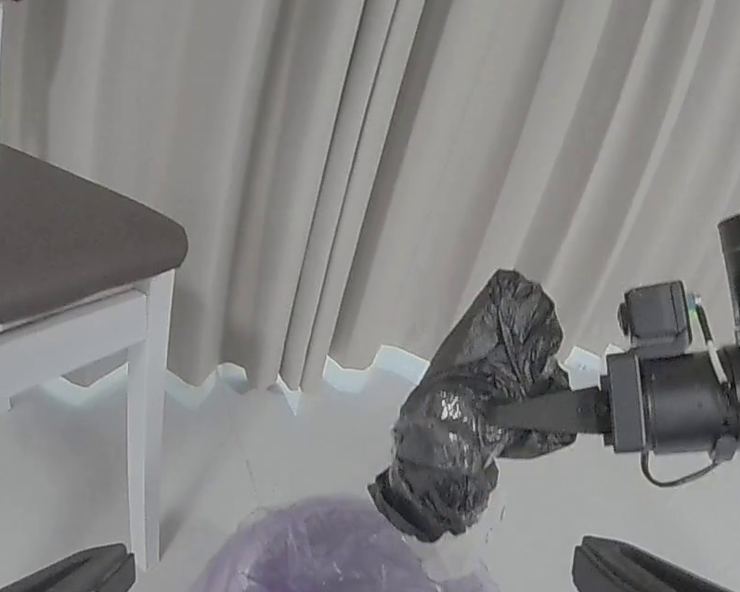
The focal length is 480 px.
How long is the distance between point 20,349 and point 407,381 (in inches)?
36.10

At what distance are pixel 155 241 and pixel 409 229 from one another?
625mm

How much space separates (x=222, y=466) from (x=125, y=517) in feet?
0.58

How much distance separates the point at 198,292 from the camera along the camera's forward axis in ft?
2.45

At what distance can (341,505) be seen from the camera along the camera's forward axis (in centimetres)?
41.5

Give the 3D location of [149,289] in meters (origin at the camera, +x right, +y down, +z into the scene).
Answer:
(-0.168, -0.006, 0.345)

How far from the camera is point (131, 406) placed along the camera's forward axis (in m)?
0.40

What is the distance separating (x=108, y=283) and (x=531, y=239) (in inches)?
37.47

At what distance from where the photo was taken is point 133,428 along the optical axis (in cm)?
40.8

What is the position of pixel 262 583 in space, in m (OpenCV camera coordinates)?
(-0.082, 0.225, 0.332)

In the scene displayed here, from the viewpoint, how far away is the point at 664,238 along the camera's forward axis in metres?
1.26

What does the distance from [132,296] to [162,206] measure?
418mm

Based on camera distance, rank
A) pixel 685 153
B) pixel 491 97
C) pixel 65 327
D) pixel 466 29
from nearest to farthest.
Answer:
pixel 65 327 → pixel 466 29 → pixel 491 97 → pixel 685 153

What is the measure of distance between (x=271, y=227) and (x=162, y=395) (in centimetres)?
41.2

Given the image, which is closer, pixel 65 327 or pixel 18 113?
pixel 65 327

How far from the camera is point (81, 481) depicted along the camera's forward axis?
1.918 ft

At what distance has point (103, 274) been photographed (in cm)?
28.0

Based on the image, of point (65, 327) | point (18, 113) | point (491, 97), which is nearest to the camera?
point (65, 327)

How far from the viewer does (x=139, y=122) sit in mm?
624

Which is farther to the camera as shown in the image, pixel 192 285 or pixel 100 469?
pixel 192 285

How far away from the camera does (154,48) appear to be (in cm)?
58.2

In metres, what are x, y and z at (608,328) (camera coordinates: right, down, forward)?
(0.741, 0.095, 1.407)

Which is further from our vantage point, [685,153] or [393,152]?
[685,153]
